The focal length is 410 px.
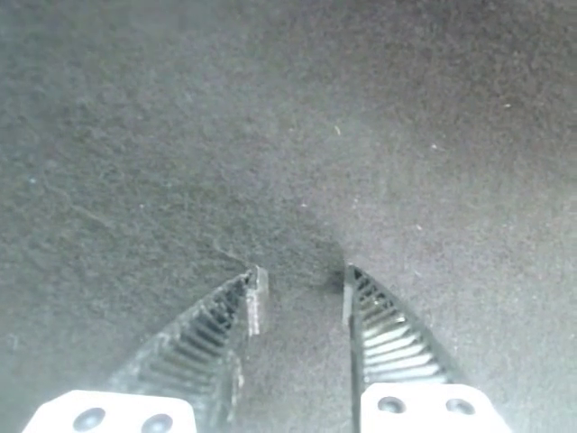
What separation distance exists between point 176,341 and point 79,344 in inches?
1.67

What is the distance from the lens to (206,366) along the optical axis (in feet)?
0.29

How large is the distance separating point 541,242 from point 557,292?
19 mm

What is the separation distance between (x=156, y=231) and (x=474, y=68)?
0.11 meters

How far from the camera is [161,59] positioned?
110 mm

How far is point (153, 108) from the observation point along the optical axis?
112 mm

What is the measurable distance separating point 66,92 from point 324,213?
7.8cm

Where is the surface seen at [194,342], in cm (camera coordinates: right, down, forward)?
(-2.0, 3.0, 9.3)

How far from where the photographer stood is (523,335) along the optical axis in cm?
13.8

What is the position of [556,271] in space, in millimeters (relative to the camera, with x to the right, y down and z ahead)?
(91, 20, 138)

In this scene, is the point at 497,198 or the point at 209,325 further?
the point at 497,198

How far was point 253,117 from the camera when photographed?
116 mm

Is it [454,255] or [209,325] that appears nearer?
[209,325]

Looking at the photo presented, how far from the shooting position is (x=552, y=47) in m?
0.13

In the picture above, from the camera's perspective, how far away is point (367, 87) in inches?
4.72

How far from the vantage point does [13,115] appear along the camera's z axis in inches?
4.19

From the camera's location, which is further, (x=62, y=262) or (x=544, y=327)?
(x=544, y=327)

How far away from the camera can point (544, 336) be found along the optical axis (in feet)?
0.46

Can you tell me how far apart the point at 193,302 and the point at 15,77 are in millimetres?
76

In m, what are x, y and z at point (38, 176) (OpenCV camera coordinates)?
(-0.065, -0.009, 0.109)

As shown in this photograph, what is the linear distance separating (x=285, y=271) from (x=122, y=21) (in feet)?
0.27
